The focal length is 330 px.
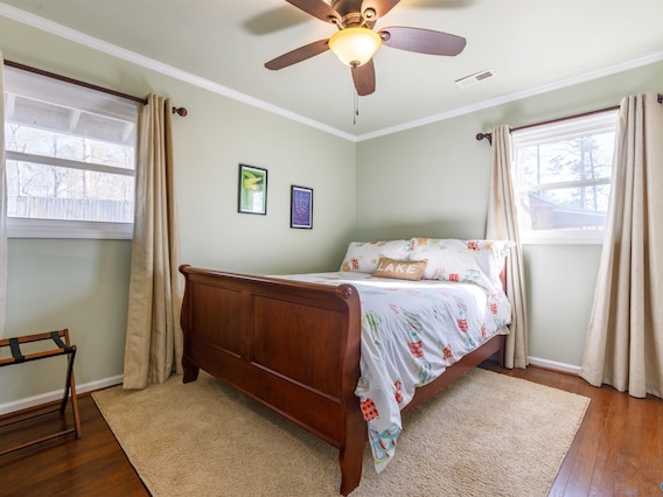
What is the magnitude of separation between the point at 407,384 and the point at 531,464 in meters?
0.69

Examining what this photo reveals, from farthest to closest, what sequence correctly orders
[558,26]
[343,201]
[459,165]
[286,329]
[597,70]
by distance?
1. [343,201]
2. [459,165]
3. [597,70]
4. [558,26]
5. [286,329]

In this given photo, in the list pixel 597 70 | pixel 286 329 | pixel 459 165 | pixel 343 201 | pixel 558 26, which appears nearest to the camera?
pixel 286 329

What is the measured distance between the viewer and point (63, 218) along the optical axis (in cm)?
222

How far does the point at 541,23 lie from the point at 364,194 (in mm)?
2423

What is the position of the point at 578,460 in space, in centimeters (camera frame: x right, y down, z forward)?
(120, 103, 160)

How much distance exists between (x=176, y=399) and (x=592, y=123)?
12.2ft

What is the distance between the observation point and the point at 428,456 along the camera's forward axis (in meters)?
1.62

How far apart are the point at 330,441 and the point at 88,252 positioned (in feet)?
6.75

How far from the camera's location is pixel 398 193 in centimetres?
381

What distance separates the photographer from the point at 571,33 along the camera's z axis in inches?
83.5

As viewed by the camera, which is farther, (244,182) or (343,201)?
(343,201)

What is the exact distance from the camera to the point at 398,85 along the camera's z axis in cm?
285

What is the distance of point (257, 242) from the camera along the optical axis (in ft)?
10.7

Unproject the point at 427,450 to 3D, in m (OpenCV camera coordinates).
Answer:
(0.49, 1.03, 1.67)

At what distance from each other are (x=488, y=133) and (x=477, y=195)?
22.5 inches

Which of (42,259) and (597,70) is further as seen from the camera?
(597,70)

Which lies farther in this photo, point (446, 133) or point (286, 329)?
point (446, 133)

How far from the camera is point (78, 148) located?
2.30 metres

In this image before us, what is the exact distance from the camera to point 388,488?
1.42 m

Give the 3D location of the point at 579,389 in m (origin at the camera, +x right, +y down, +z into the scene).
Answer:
(1.82, 1.03, 2.40)

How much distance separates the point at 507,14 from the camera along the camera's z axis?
1954 millimetres

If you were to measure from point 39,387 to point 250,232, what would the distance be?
6.08 feet
